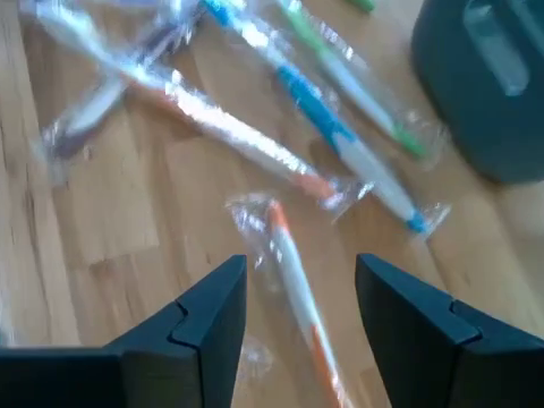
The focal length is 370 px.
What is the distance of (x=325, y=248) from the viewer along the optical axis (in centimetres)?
18.7

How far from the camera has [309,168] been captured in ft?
0.640

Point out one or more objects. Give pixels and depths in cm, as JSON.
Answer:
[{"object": "orange-handled toothbrush", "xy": [294, 278], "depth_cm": 18.1}]

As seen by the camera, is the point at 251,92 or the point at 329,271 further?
the point at 251,92

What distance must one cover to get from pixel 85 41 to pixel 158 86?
45mm

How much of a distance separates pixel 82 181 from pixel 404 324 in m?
0.165

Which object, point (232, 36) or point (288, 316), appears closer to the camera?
point (288, 316)

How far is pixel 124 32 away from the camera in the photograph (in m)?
0.208

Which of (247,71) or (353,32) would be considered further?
(353,32)

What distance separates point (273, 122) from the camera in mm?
203

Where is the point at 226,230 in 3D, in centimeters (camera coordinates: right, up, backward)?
(-2.3, -1.3, -18.4)

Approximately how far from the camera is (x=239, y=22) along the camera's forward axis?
0.685 ft

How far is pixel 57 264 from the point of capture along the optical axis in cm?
16.9

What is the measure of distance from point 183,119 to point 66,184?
66 millimetres

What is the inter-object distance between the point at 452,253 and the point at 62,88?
0.736 feet

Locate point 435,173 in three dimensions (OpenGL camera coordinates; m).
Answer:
(0.092, 0.017, -0.206)

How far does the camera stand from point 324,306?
0.179 meters

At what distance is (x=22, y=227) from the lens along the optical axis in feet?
0.565
